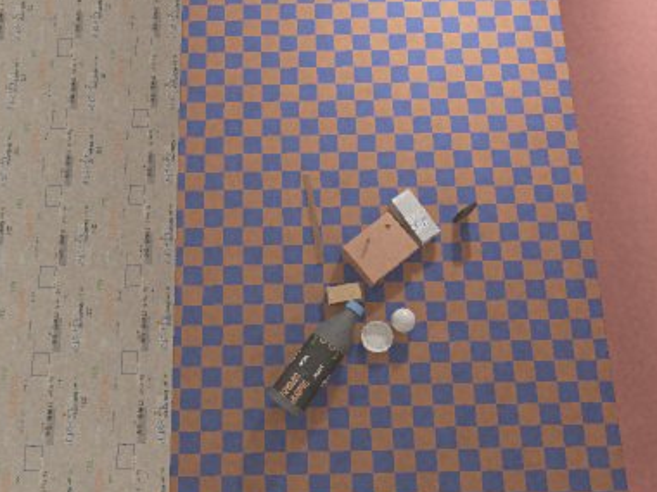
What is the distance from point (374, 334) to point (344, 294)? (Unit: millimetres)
85 millimeters

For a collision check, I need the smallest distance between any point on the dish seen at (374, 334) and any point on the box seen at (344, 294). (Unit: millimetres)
42 millimeters

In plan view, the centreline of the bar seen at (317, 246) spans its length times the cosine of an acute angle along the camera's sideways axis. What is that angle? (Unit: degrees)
81 deg

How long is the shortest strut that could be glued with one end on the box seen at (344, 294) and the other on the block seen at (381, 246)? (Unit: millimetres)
15 millimeters

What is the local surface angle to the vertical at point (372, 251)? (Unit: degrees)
89 deg

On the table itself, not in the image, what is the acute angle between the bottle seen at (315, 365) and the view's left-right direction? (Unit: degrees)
54 deg

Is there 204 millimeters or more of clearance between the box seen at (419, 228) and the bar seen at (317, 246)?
No

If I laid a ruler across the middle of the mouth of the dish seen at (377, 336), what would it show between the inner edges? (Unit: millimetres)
51 millimeters

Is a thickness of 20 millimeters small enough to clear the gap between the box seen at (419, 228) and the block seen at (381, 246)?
No

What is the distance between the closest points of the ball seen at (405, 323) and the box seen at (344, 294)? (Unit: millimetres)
58 millimeters

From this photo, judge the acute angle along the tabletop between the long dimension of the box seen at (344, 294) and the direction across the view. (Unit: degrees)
11 deg

